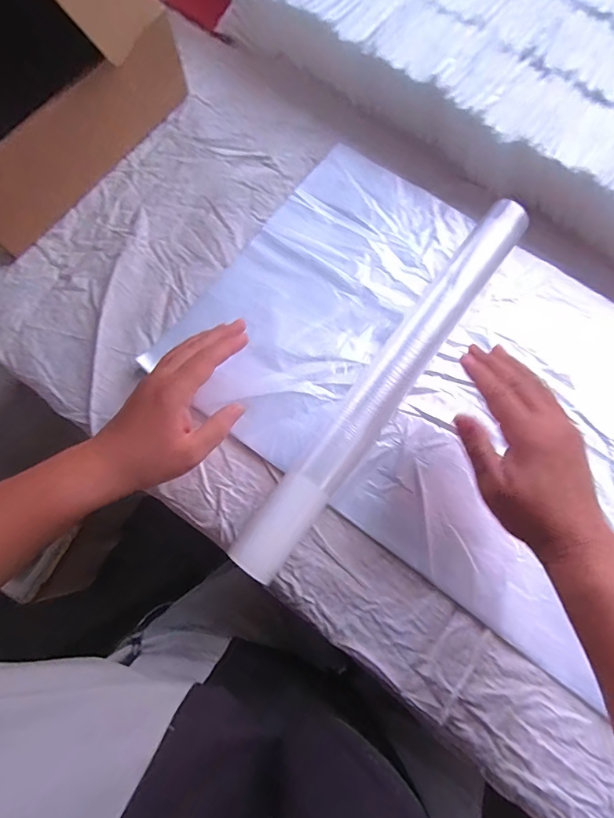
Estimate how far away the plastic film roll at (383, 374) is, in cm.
38.0
